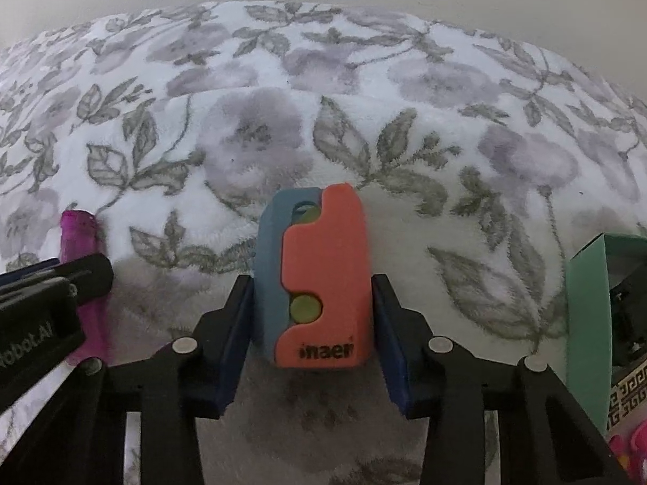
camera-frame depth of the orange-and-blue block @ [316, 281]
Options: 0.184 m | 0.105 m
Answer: 0.105 m
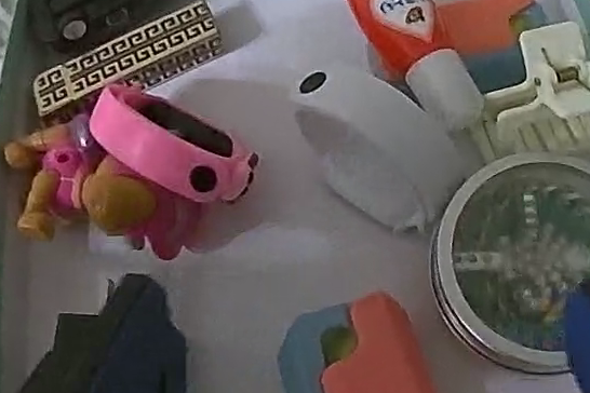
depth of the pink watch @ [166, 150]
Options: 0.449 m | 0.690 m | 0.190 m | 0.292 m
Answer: 0.190 m
